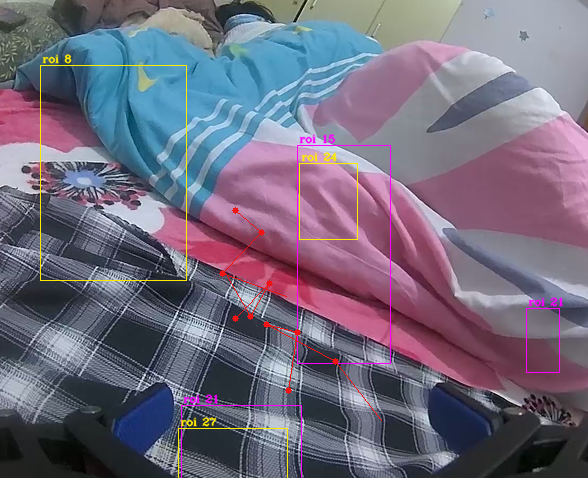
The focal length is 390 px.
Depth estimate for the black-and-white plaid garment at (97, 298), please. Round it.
9 inches

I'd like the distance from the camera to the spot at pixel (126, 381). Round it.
8 inches

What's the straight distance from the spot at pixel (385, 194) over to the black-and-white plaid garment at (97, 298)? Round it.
12 inches

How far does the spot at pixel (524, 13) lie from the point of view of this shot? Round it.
76 inches

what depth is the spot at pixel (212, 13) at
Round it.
45 inches

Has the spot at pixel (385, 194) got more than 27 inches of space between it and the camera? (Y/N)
N

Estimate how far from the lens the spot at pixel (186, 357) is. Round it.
9 inches

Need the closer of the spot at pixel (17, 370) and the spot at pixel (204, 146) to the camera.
The spot at pixel (17, 370)

